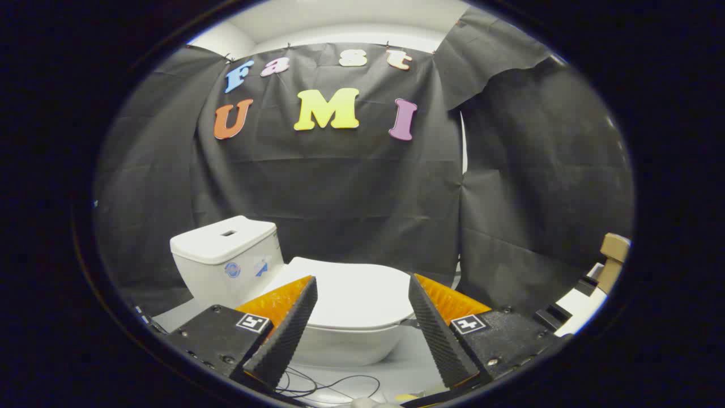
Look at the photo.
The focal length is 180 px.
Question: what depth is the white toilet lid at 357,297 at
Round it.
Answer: 43 centimeters

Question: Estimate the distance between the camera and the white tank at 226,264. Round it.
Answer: 30 centimeters

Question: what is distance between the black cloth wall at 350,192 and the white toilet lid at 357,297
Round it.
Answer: 78 centimeters

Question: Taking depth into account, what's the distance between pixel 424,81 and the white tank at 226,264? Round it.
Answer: 154 centimeters

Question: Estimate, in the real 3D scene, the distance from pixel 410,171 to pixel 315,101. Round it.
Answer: 81 centimeters

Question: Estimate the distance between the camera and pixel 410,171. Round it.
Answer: 111 centimeters

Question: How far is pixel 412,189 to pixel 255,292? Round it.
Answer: 105 centimeters

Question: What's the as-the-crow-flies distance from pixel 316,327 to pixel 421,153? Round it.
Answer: 114 centimeters

